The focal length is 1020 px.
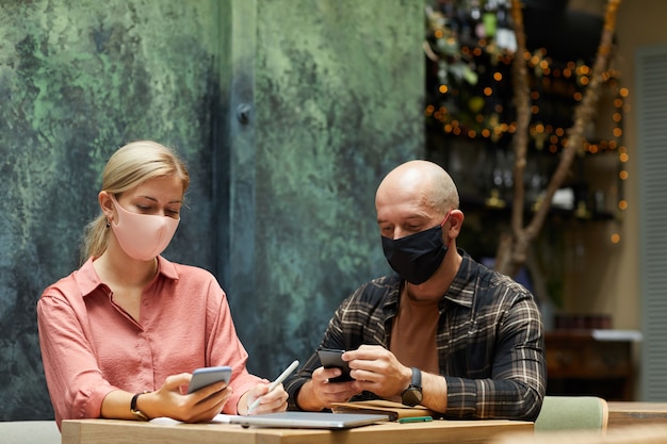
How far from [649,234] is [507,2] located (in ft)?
7.14

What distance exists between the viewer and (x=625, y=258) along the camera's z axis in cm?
810

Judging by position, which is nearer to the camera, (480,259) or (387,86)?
(387,86)

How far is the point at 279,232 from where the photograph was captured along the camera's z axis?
386 centimetres

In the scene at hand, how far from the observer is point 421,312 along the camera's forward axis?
2898mm

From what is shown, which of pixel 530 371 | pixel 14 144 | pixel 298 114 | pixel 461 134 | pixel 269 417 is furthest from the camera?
pixel 461 134

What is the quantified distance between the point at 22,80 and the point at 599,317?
18.2 ft

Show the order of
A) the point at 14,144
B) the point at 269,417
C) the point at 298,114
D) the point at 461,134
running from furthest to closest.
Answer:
the point at 461,134, the point at 298,114, the point at 14,144, the point at 269,417

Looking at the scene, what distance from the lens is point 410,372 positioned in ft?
7.73

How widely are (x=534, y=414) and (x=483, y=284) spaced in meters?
0.45

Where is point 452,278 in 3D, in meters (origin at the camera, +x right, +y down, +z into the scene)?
(0.34, 0.16, 2.88)

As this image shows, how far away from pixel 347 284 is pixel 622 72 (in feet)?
16.2

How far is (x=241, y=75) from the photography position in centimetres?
380

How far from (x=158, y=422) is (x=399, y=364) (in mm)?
557

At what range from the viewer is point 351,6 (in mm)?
4148

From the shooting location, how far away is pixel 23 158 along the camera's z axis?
328 cm

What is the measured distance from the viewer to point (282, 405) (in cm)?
246

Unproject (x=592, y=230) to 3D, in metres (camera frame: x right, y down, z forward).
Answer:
(2.12, 0.07, 8.30)

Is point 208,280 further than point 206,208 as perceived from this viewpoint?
No

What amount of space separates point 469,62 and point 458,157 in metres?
0.72

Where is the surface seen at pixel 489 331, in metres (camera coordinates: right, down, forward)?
(0.42, 0.30, 2.74)

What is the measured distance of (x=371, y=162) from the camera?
4180 mm
